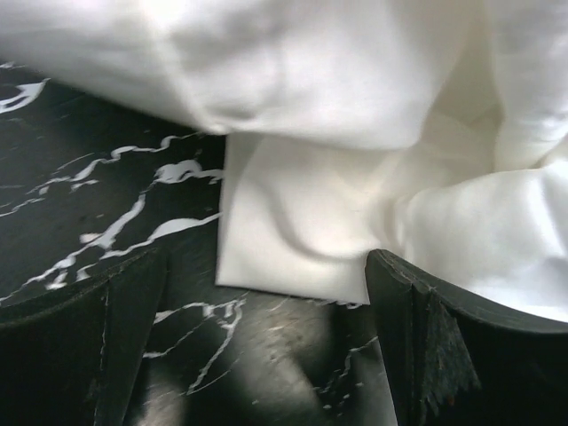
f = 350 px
From the lens, the spot at pixel x=414, y=382 is about 4.0 inches away.
From the lens, the spot at pixel x=20, y=209 is about 6.0 inches away.
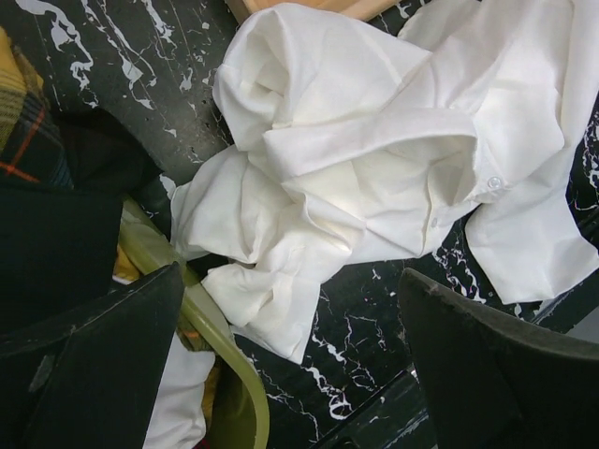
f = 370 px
From the lens, the spot at pixel x=490, y=64 is about 12.1 inches away.
From the lens, the spot at pixel x=85, y=289 is about 7.2 inches away.
